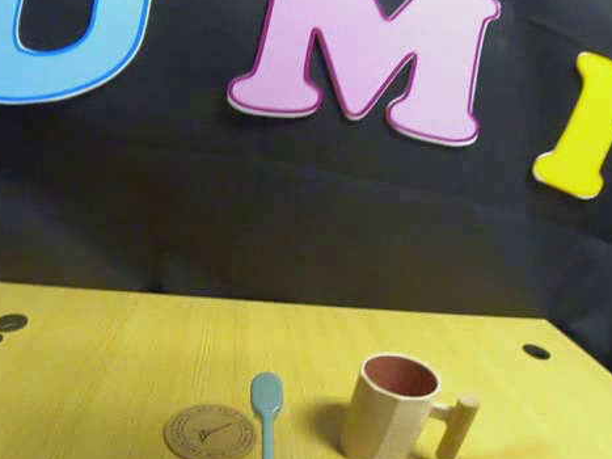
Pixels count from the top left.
The spot at pixel (98, 331): less than 300 millimeters from camera? True or false?
=> False
Along the viewing direction, how far away is the spot at pixel (279, 454)? Report lengths in mm. Use a full sentence.
=> Looking through the camera, the spot at pixel (279, 454) is about 341 millimeters away.
The spot at pixel (174, 282) or the spot at pixel (227, 29), which one's closer? Use a full sentence.
=> Between the spot at pixel (227, 29) and the spot at pixel (174, 282), the lens is nearest to the spot at pixel (227, 29).
is the spot at pixel (271, 122) more distant from the lens than the spot at pixel (300, 286)
True or false?
=> False
depth of the spot at pixel (589, 210)
Report lengths in mm. Use a full sentence.
=> The spot at pixel (589, 210) appears at a camera distance of 660 millimeters.
